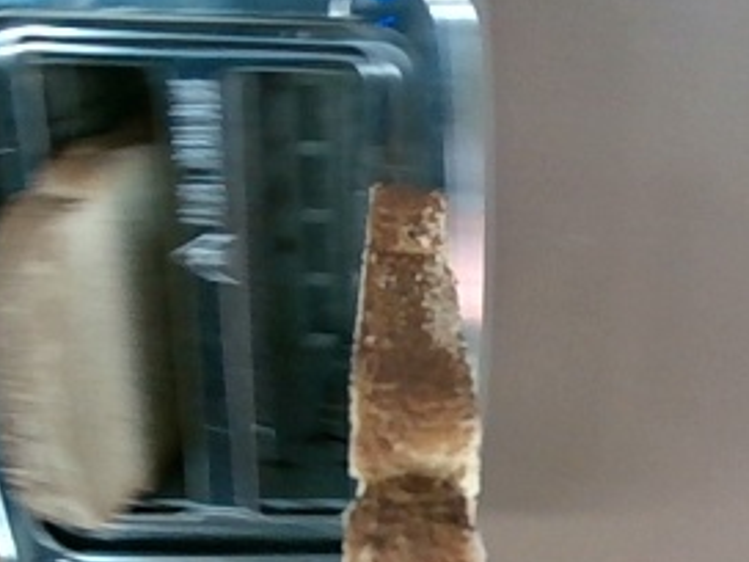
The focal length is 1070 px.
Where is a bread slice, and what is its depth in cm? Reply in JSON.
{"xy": [70, 285], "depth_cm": 27.4}
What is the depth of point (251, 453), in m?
0.338
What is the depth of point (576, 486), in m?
0.549
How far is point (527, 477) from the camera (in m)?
0.545
